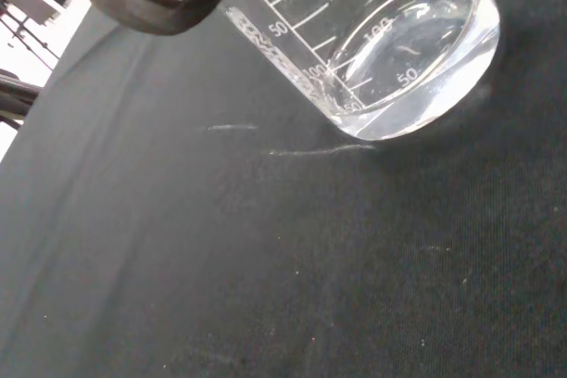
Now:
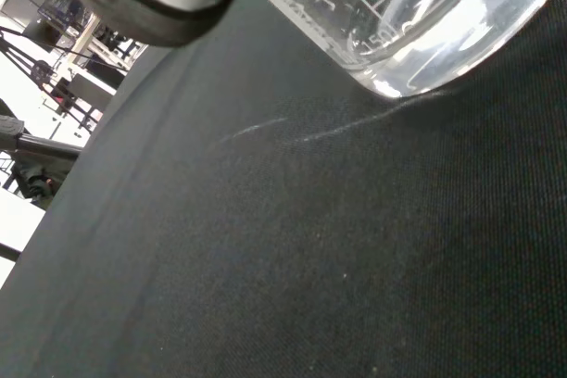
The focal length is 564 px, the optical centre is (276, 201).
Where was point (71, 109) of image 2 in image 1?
[4, 17]
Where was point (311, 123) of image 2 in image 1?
[276, 141]
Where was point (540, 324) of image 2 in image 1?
[408, 323]
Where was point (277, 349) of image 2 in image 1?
[247, 318]
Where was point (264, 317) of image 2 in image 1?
[237, 293]
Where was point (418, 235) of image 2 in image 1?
[347, 253]
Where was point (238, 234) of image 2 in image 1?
[215, 223]
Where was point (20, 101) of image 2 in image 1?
out of view
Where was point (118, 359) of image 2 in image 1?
[111, 309]
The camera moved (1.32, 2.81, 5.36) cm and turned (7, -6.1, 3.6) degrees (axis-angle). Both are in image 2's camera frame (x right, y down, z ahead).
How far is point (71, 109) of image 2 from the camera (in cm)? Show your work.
Match in image 1: (4, 17)
Lens distortion: small
With the camera's turn undone = (4, 17) rotated by (-7, 6.1, -3.6) degrees = (73, 111)
Disparity in x = 73 - 71 = 2 px, too small to triangulate
Estimated depth ~ 565.1 cm
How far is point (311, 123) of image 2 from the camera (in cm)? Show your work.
Match in image 1: (276, 141)
Lens distortion: small
With the camera's turn undone = (276, 141) rotated by (-7, 6.1, -3.6) degrees = (335, 208)
Disparity in y = 208 - 123 = 85 px
Pixels from centre = 208 - 201 = 7 px
Depth = (focal length * move down - pixels from centre * move ahead) / disparity = (564 * 2.81 - 7 * 5.36) / 85 = (1584.84 - 37.52) / 85 = 1547.32 / 85 = 18.2 cm
